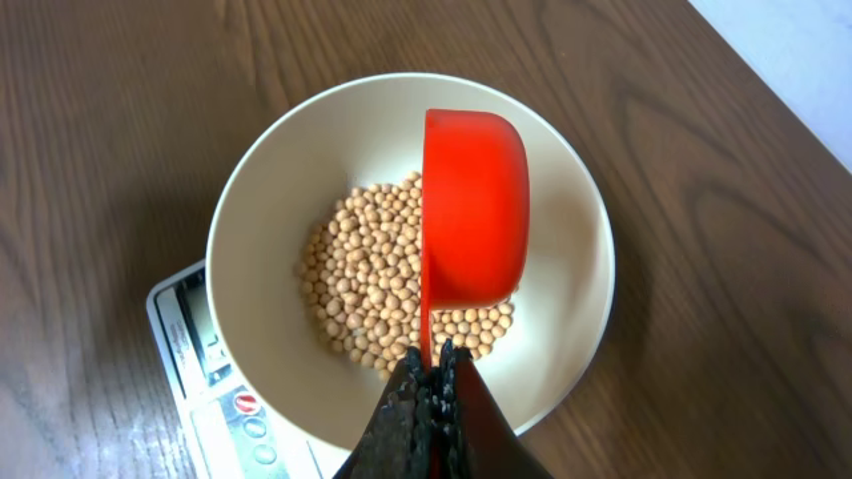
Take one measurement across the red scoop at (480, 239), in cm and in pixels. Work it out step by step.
Actual size ≈ 2.8 cm
Edges: (421, 238), (528, 240)
Size in pixels = sqrt((528 - 421)^2 + (240 - 238)^2) = 107 px
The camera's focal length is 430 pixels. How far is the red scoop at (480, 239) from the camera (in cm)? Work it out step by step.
Depth = focal length * actual size / size in pixels = 430 * 2.8 / 107 = 11.3 cm
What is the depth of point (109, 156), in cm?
30.1
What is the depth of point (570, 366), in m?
0.166
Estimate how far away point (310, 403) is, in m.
0.172
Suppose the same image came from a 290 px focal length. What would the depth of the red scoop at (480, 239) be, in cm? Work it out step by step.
Depth = focal length * actual size / size in pixels = 290 * 2.8 / 107 = 7.6 cm
